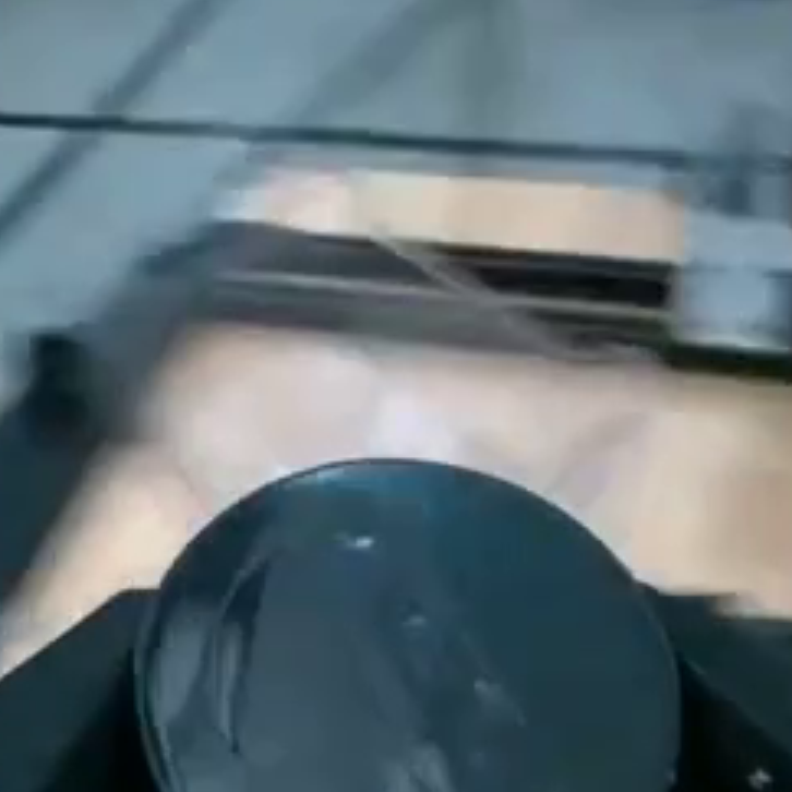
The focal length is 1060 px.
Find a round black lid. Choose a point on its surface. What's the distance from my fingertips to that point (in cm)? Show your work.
Where the fingertips would meet: at (371, 621), depth: about 11.0 cm
Round black lid: at (410, 711), depth: about 8.0 cm
Forward = object depth - fingertip depth = 8.0 - 11.0 = -3.0 cm
Right of the fingertips: about 0.0 cm
Down from the fingertips: about 0.2 cm
Distance = sqrt(forward^2 + right^2 + down^2) = sqrt((-3.0)^2 + 0.0^2 + 0.2^2) = 3.0 cm
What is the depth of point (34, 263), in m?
2.207
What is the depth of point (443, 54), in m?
2.600
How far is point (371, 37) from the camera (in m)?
2.711
